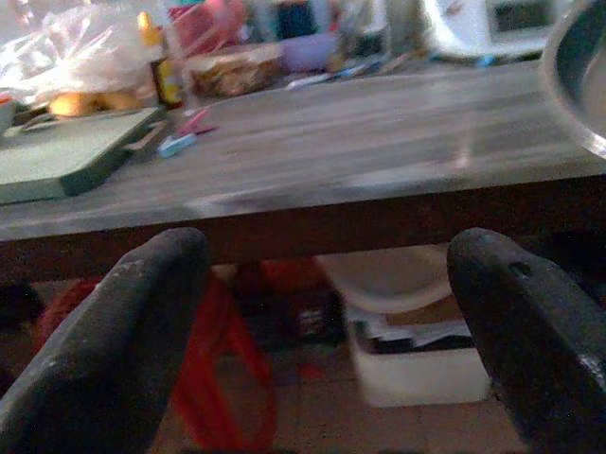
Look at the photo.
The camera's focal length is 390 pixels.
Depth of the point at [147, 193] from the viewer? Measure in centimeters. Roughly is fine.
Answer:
approximately 35 cm
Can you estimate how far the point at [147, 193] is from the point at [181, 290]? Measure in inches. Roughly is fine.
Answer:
approximately 12 in
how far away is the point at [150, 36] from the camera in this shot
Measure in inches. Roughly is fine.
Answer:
approximately 23 in
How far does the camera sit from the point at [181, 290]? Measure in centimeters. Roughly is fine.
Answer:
approximately 8 cm
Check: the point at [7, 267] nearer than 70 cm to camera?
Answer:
yes
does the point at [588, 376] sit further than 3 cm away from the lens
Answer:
yes
